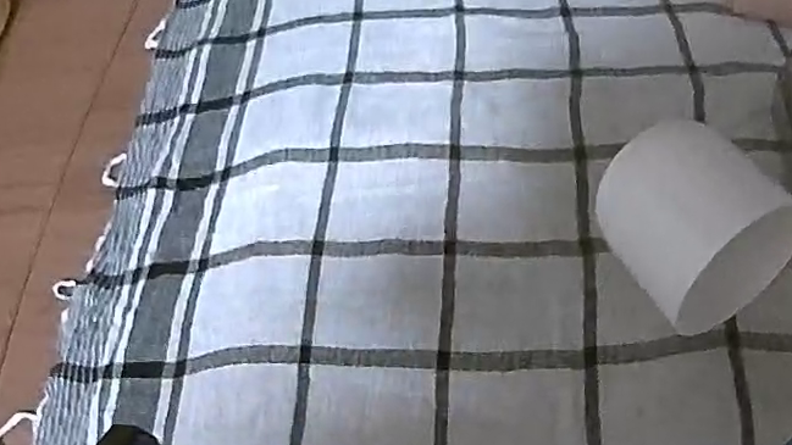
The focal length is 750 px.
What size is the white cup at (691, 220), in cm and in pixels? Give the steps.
Physical size ≈ 6.3 cm
Opposite edges: (635, 277), (751, 161)
Size in pixels = √((751 - 635)² + (277 - 161)²) = 164 px
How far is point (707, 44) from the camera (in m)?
0.392
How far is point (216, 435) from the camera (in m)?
0.295
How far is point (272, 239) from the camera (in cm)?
35.0
